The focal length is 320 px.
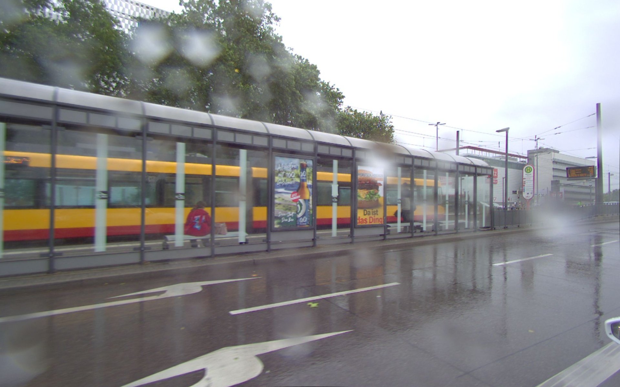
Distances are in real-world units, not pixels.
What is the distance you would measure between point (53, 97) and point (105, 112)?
776mm

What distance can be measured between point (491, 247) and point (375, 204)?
7.55 m

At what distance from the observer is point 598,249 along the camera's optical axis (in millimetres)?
9163

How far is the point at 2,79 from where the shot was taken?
5.35 meters

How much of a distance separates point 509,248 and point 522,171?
4.59 m

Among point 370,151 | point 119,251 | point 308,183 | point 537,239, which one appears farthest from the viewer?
point 537,239

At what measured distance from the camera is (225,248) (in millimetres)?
7190

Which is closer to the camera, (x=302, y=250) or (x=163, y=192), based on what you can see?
(x=302, y=250)

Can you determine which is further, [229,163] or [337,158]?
[229,163]

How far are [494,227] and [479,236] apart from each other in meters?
2.85

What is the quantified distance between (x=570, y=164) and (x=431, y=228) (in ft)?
65.4

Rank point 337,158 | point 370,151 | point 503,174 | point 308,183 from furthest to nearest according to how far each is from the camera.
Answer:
point 503,174 → point 337,158 → point 370,151 → point 308,183

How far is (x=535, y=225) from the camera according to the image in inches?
608

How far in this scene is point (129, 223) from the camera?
465 inches

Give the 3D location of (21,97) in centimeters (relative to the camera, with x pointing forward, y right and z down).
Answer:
(519, -475, -155)

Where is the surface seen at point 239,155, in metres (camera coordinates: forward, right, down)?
(7.38, -1.70, -0.91)

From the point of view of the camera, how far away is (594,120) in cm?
2501

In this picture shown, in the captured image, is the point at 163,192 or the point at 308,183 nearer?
the point at 308,183

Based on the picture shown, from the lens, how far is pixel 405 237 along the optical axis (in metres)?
10.2

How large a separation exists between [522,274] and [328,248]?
14.0 meters

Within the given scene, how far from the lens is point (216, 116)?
7.37m

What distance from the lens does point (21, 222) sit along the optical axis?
1008 cm

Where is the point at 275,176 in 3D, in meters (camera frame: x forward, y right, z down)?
(7.93, -0.91, -0.46)
